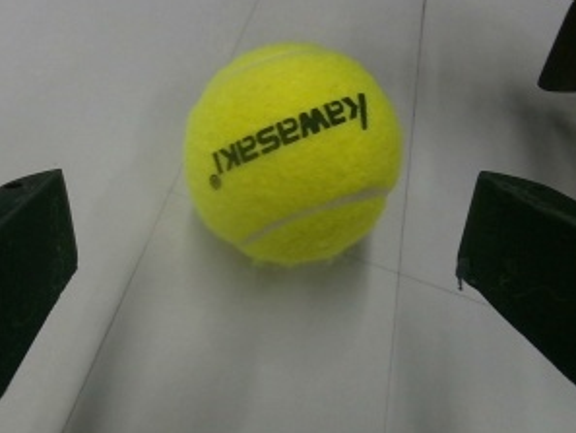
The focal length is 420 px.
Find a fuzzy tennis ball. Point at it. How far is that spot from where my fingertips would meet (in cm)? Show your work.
Where the fingertips would meet: at (258, 207), depth: about 10.8 cm
Fuzzy tennis ball: at (293, 152), depth: about 10.4 cm
Forward = object depth - fingertip depth = 10.4 - 10.8 = -0.4 cm
Right of the fingertips: about 0.8 cm
Down from the fingertips: about -1.3 cm
Straight-line distance = sqrt(forward^2 + right^2 + down^2) = sqrt((-0.4)^2 + 0.8^2 + (-1.3)^2) = 1.6 cm
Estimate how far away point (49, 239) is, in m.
0.084
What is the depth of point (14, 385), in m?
0.118
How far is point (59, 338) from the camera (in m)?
0.126
